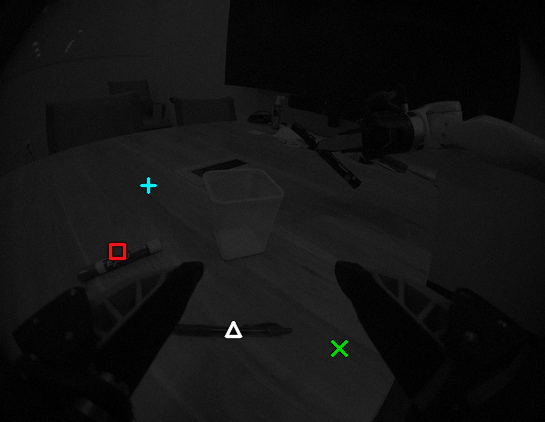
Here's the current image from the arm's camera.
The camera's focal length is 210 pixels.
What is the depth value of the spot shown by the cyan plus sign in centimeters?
46cm
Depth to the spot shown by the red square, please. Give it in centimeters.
29cm
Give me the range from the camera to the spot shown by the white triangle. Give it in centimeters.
22cm
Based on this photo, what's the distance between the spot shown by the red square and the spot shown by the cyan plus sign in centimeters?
22cm
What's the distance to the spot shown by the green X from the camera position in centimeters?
22cm
